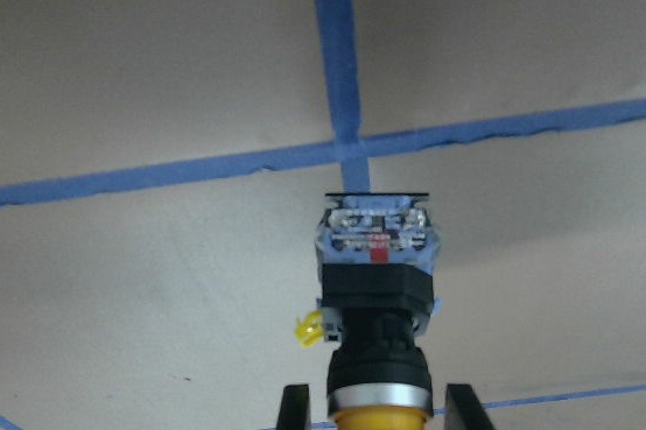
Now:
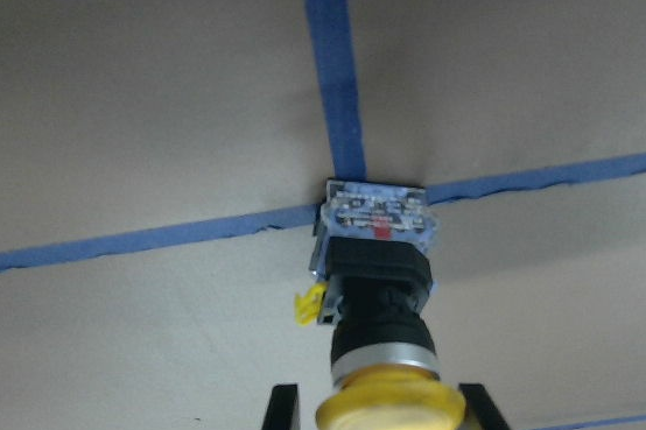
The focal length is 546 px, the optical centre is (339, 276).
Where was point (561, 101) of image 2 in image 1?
[551, 42]
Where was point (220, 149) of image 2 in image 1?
[218, 82]
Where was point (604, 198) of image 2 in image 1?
[591, 148]
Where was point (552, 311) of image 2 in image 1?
[538, 270]
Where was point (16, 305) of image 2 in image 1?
[10, 247]
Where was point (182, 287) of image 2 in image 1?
[176, 231]
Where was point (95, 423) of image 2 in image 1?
[84, 381]
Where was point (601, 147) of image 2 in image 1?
[588, 93]
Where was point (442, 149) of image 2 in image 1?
[435, 89]
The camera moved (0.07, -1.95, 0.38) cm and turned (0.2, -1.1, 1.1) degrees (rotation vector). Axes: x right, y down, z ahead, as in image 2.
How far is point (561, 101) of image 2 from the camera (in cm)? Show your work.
Match in image 1: (551, 42)
Lens distortion: small
With the camera's turn undone = (551, 42) rotated by (-0.2, 1.1, -1.1) degrees = (558, 38)
Parallax in y = 38 - 101 = -63 px
Pixels from centre = 38 - 276 = -238 px
Depth = (focal length * move down - pixels from centre * move ahead) / parallax = (546 * (-1.95) - (-238) * 0.38) / (-63) = (-1064.7 - (-90.44)) / (-63) = -974.26 / (-63) = 15.5 cm
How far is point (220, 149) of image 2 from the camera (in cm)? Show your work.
Match in image 1: (218, 82)
Lens distortion: small
With the camera's turn undone = (218, 82) rotated by (-0.2, 1.1, -1.1) degrees = (225, 87)
Parallax in y = 87 - 149 = -62 px
Pixels from centre = 87 - 276 = -189 px
Depth = (focal length * move down - pixels from centre * move ahead) / parallax = (546 * (-1.95) - (-189) * 0.38) / (-62) = (-1064.7 - (-71.82)) / (-62) = -992.88 / (-62) = 16.0 cm
